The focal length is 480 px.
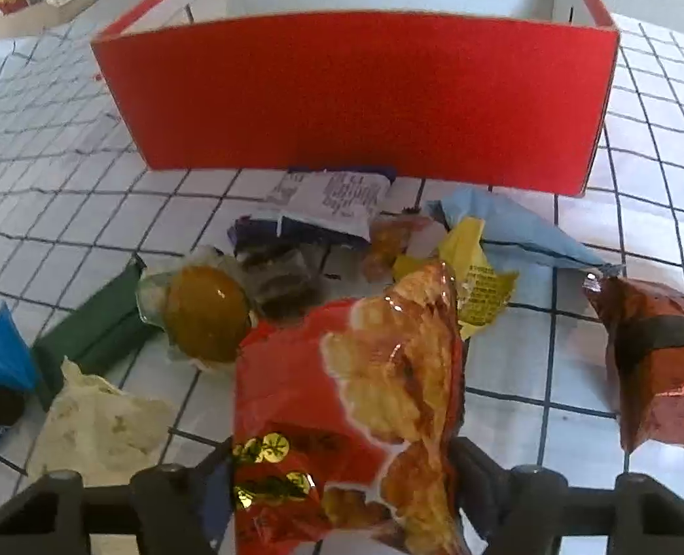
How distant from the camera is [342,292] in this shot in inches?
9.03

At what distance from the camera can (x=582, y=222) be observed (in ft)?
0.798

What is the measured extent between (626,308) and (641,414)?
0.046 m

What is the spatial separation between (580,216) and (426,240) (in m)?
0.090

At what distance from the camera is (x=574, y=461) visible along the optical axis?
0.168 m

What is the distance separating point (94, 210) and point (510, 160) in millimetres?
269

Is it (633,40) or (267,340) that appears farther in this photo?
(633,40)

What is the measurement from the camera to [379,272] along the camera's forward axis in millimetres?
225

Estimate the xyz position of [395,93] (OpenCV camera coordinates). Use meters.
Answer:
(0.026, -0.091, 0.228)

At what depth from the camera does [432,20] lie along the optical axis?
18.7 centimetres

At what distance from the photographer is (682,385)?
133 mm

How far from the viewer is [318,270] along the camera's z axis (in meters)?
0.225

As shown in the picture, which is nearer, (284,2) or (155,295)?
(155,295)

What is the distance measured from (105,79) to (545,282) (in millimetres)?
272

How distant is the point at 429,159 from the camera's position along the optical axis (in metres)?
0.261

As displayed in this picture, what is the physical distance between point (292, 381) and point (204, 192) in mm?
210

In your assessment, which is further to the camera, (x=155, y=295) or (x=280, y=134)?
(x=280, y=134)

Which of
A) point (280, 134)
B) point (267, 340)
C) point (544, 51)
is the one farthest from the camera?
point (280, 134)

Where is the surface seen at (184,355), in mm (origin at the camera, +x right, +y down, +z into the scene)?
(-70, 34, 207)

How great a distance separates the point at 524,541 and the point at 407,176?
23.7 cm

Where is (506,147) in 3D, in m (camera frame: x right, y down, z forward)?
(0.085, -0.069, 0.238)

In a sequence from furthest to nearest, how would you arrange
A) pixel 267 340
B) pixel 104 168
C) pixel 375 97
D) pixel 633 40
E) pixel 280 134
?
pixel 633 40, pixel 104 168, pixel 280 134, pixel 375 97, pixel 267 340

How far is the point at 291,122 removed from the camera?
260 millimetres
